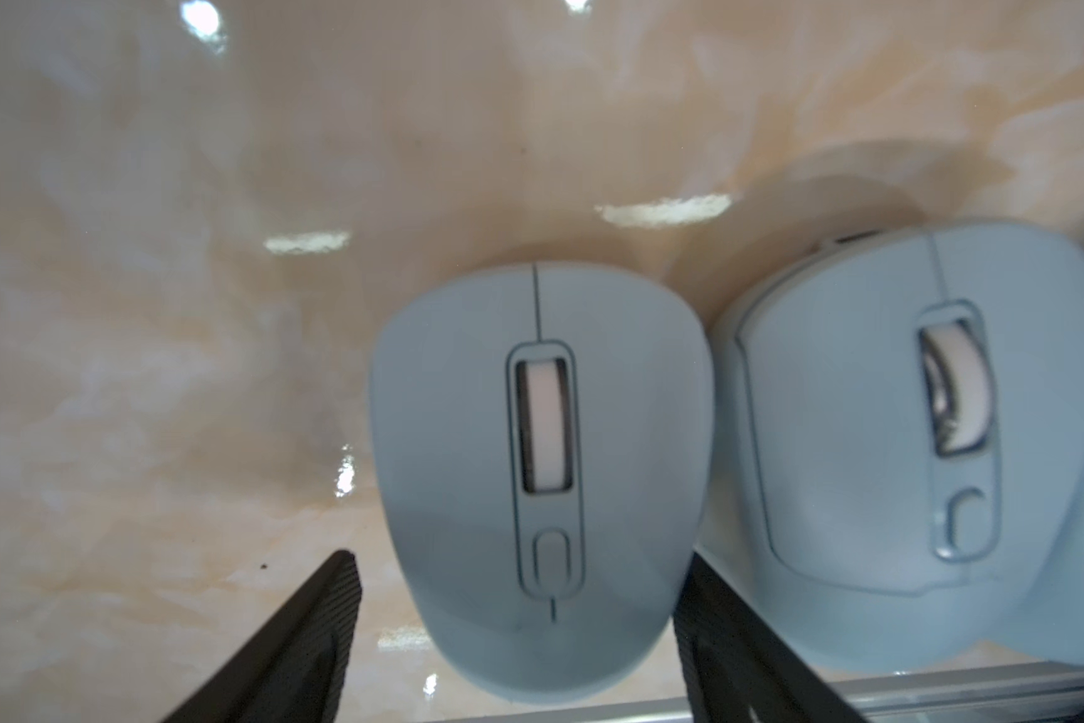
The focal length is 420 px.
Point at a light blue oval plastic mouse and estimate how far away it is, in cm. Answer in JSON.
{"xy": [908, 360], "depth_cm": 6.5}
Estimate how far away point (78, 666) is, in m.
0.137
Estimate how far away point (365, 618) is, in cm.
13.1
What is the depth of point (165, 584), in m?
0.119
